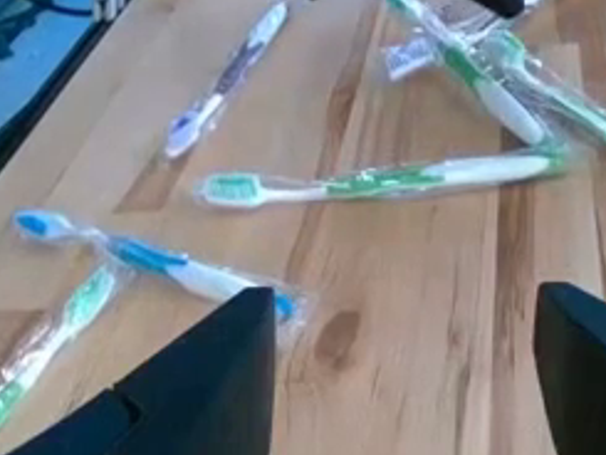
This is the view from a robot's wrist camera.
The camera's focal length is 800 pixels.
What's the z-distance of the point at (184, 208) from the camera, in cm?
approximately 44 centimeters

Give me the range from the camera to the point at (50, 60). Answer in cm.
approximately 62 centimeters

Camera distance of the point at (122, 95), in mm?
approximately 549 millimeters

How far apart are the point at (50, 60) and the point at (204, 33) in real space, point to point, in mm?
approximately 125 millimeters

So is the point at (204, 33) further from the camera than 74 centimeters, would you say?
no

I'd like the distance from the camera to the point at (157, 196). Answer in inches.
approximately 18 inches

